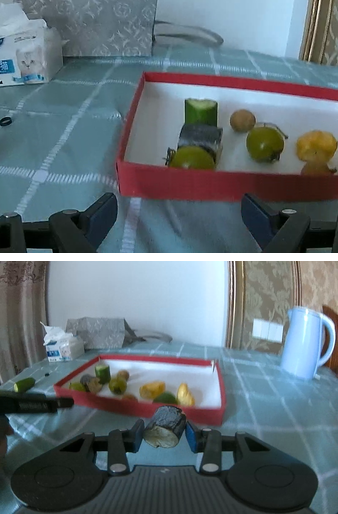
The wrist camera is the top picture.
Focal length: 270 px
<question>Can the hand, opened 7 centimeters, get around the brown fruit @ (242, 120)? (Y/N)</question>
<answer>Y</answer>
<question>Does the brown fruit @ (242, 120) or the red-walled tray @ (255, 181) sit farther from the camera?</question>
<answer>It would be the brown fruit.</answer>
